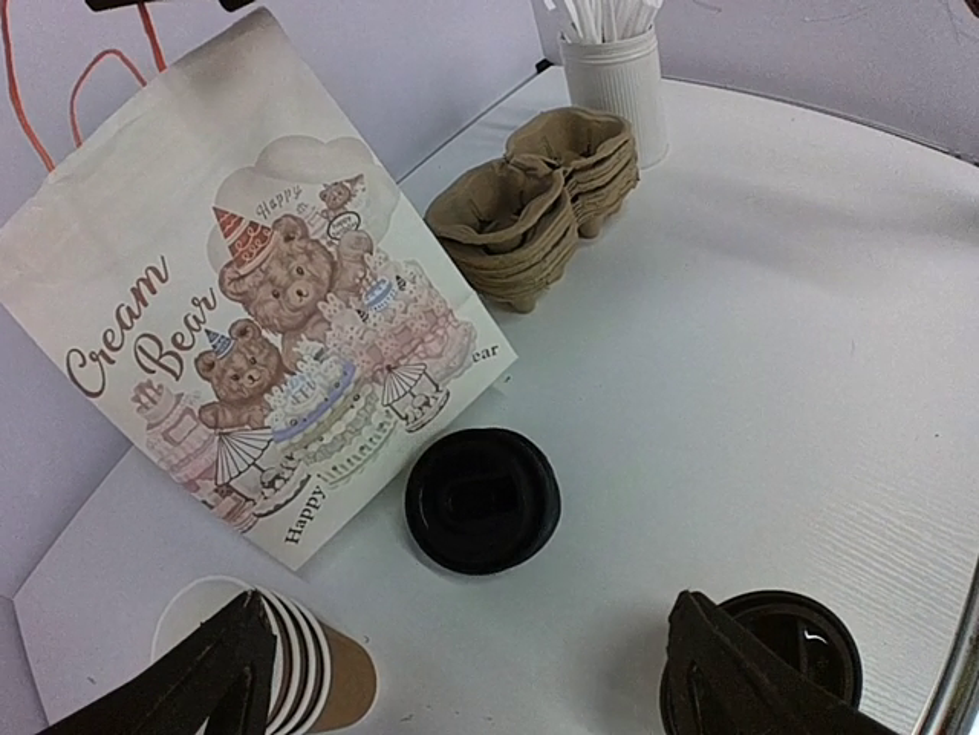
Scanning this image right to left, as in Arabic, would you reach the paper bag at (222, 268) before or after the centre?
after
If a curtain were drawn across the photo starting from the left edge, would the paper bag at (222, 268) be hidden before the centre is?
yes
